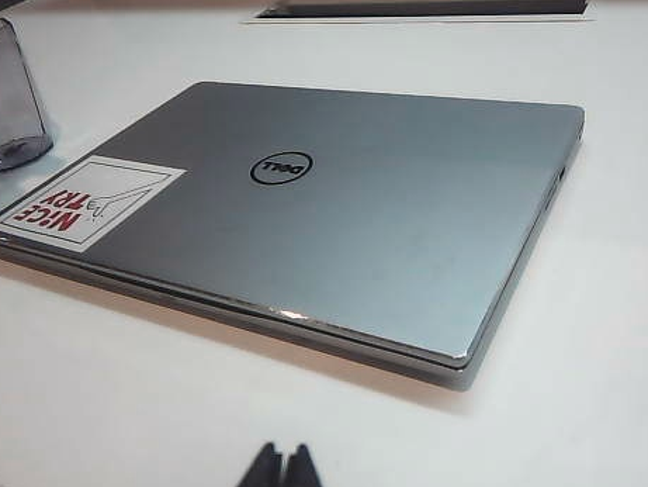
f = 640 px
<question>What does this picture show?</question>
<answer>A closed grey Dell laptop with a sticker on its lid lies on a white surface, with part of a clear container at the left and the dark tips of a gripper at the bottom.</answer>
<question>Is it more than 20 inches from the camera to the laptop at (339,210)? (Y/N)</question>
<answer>N</answer>
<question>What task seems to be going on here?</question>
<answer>The gripper is facing a closed laptop, perhaps to open it, but it isn't touching it and the exact task isn't clear.</answer>
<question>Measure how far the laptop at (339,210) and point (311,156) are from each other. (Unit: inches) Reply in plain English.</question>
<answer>About 2.7 inches apart.</answer>
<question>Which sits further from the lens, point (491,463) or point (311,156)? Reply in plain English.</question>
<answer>Probably point (311,156).</answer>
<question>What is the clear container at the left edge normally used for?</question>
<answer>It looks like a cup or similar container, which is normally used for holding drinks or other contents.</answer>
